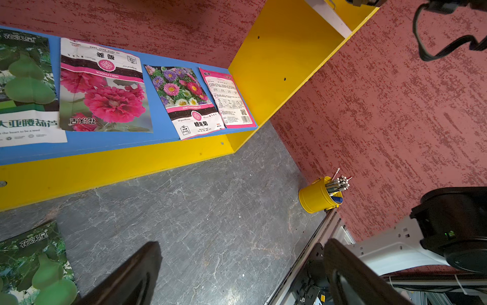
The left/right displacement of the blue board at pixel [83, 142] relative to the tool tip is 21 cm left.
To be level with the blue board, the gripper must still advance 15 cm.
